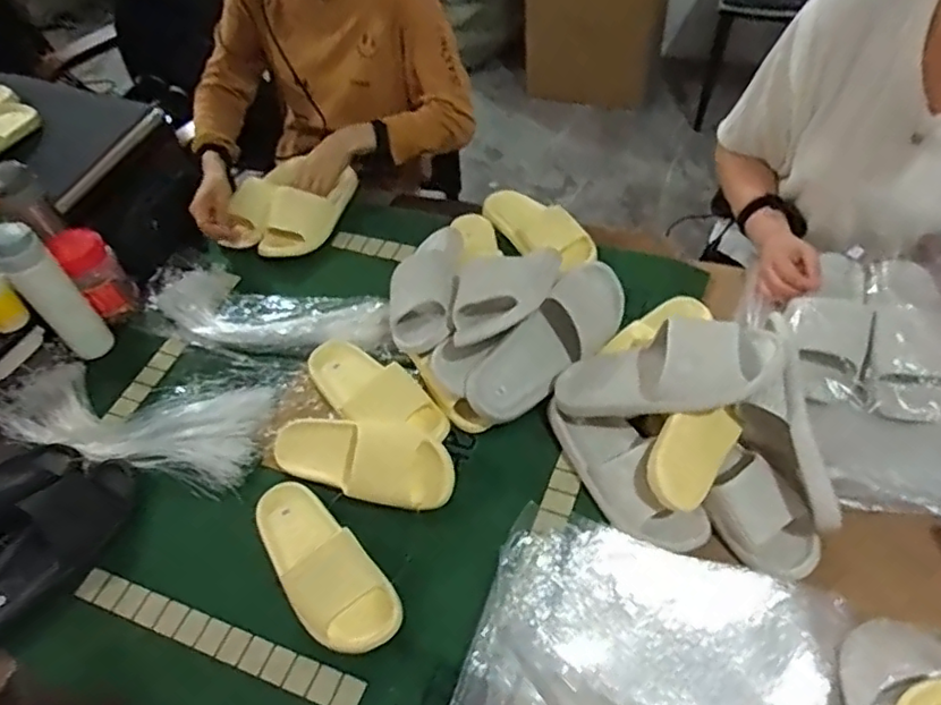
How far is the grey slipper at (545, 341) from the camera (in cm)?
91.4
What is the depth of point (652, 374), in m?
0.769
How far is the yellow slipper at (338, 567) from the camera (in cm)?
78.6
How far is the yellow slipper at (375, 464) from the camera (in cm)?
85.3
